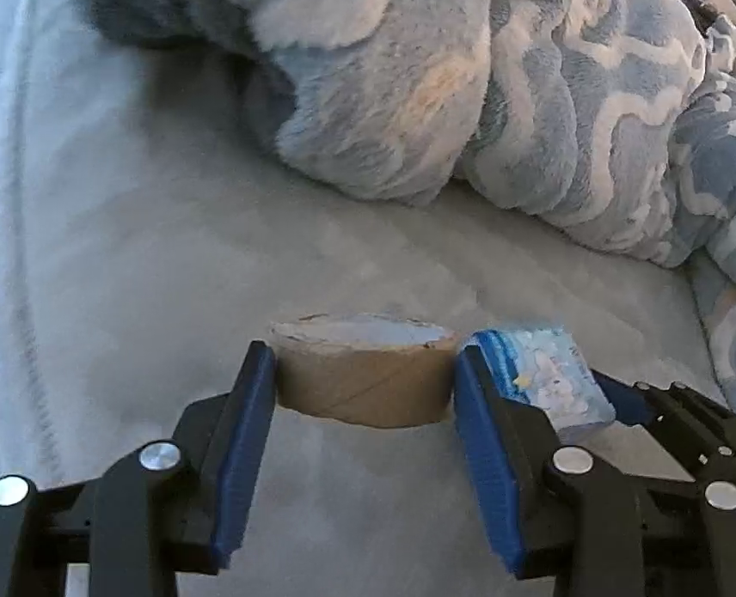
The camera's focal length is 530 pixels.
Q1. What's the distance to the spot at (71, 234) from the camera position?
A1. Around 193 mm.

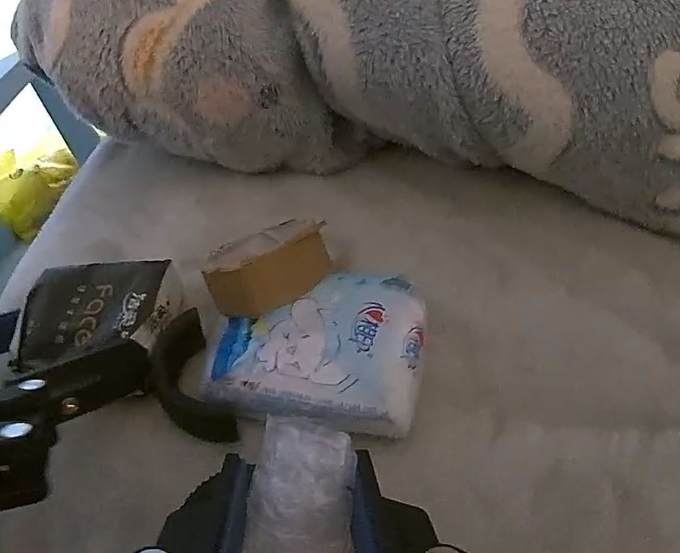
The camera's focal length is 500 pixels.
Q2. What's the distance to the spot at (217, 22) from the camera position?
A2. Around 191 mm.

